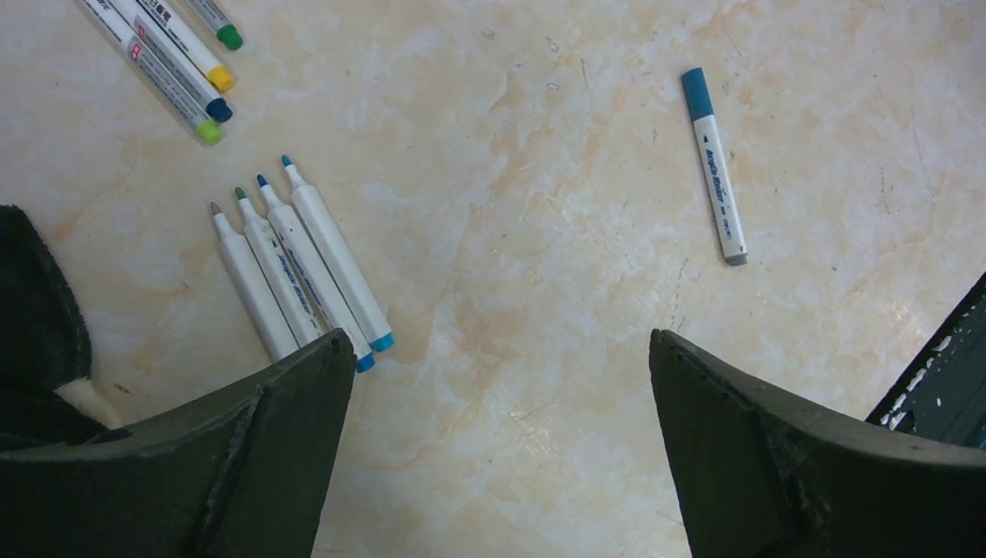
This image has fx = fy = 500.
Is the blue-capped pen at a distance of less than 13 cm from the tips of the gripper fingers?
Nope
